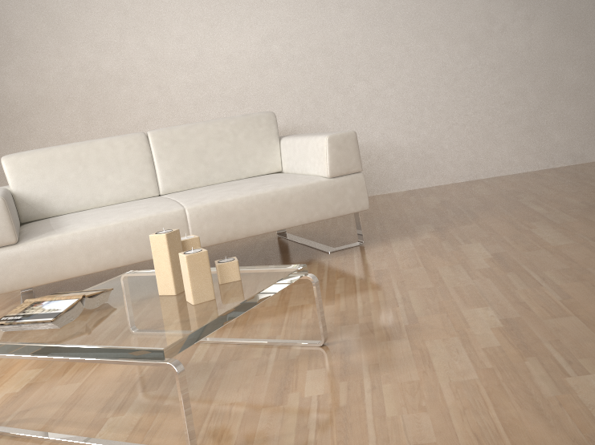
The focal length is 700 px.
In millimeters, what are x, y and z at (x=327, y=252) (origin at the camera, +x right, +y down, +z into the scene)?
(145, 144, 3537)

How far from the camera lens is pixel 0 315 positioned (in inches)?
133

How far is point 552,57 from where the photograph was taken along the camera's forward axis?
4.93 meters

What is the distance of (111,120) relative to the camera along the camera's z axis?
5.21m

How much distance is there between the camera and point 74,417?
2.02 metres

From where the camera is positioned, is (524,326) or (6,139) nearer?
(524,326)

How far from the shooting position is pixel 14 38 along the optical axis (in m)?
5.15

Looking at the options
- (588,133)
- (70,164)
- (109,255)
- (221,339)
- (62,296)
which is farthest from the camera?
(588,133)

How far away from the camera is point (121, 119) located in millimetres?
5203

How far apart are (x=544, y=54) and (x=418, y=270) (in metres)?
2.74

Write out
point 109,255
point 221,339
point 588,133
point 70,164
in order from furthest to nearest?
point 588,133 → point 70,164 → point 109,255 → point 221,339

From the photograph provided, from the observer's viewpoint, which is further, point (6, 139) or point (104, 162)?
point (6, 139)

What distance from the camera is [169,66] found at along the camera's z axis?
5.11 meters

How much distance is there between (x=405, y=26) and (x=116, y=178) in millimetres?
2492

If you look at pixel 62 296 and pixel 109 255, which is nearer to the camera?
pixel 62 296

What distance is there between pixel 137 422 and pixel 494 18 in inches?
158

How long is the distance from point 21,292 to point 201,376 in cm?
196

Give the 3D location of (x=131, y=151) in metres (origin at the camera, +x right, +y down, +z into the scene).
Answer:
(-0.86, -0.36, 3.62)

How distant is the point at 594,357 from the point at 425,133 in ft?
11.1

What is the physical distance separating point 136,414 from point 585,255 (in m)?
1.75

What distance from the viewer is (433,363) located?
1975 mm

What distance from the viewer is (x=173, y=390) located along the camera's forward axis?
210 centimetres

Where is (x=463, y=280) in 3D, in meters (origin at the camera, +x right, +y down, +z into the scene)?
(0.61, 0.21, 2.69)
